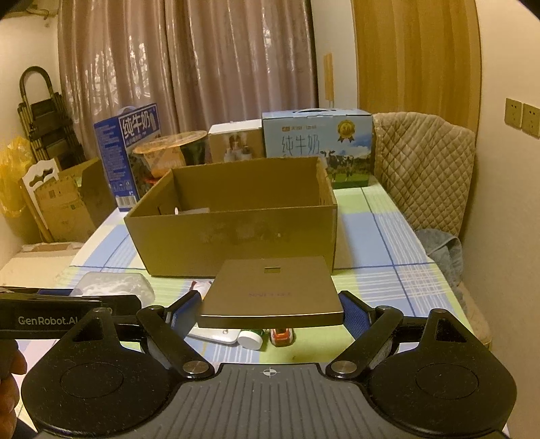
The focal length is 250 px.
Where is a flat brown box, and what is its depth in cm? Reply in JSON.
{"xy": [273, 290], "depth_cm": 13.5}
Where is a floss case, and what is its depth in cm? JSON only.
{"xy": [115, 285], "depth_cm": 18.1}
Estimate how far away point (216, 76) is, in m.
1.319
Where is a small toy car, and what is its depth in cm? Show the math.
Position in the image: (281, 336)
Edges: (269, 338), (295, 337)
Apparent size = sqrt((295 - 269)^2 + (338 - 337)^2) = 26 px
Real size ≈ 3.2 cm
Depth = focal length * real size / apparent size = 250 * 3.2 / 26 = 30.8 cm
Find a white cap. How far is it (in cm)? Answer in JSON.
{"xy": [250, 338], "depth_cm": 28.8}
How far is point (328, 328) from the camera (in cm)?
31.7
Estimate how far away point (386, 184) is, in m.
0.702
